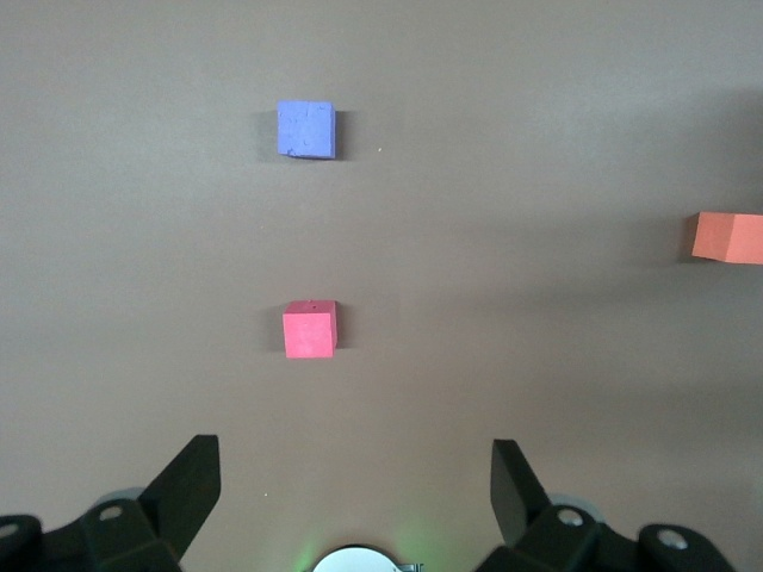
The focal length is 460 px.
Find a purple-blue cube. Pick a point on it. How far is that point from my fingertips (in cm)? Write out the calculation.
Where the fingertips would meet: at (356, 465), depth ~ 16.4 cm
Purple-blue cube: at (306, 129), depth ~ 52.5 cm
Forward = object depth - fingertip depth = 52.5 - 16.4 = 36.1 cm
Right of the fingertips ~ -7.9 cm
Down from the fingertips ~ -24.7 cm
Straight-line distance = sqrt(forward**2 + right**2 + down**2) = sqrt(36.1**2 + (-7.9)**2 + (-24.7)**2) = 44.4 cm
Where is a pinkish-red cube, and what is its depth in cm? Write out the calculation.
Pixel: (310, 330)
Edge pixels: (310, 300), (310, 358)
Size in the image = 358 - 300 = 58 px
Actual size ~ 7.5 cm
Distance = focal length * actual size / size in the image = 460 * 7.5 / 58 = 59.5 cm
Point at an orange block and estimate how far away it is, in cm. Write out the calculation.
Pixel: (729, 236)
Edge pixels: (723, 261), (725, 213)
Size in the image = sqrt((725 - 723)**2 + (261 - 213)**2) = 48 px
Actual size ~ 5.9 cm
Distance = focal length * actual size / size in the image = 460 * 5.9 / 48 = 56.5 cm
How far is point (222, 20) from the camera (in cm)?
54.8
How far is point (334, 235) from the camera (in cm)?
61.0
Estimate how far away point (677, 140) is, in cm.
58.9
